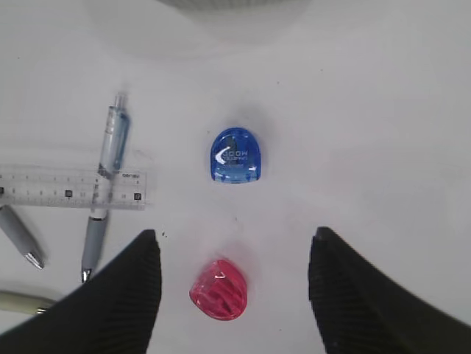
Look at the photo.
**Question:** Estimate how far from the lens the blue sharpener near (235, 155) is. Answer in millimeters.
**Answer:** 254 millimeters

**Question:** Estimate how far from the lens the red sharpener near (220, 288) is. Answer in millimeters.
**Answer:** 269 millimeters

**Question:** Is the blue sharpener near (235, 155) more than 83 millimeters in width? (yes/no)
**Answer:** no

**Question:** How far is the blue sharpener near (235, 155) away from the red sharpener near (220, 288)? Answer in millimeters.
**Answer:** 100 millimeters

